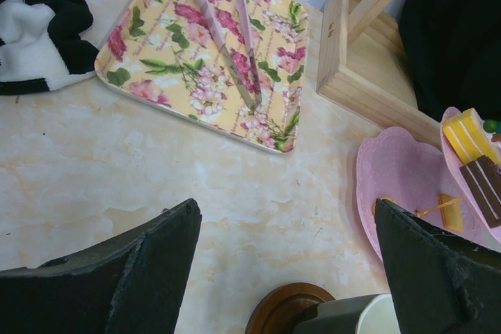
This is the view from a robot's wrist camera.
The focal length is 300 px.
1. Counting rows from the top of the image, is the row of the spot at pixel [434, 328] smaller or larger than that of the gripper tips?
larger
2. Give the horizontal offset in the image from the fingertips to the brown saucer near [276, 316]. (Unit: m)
0.009 m to the left
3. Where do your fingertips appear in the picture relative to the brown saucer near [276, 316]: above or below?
above
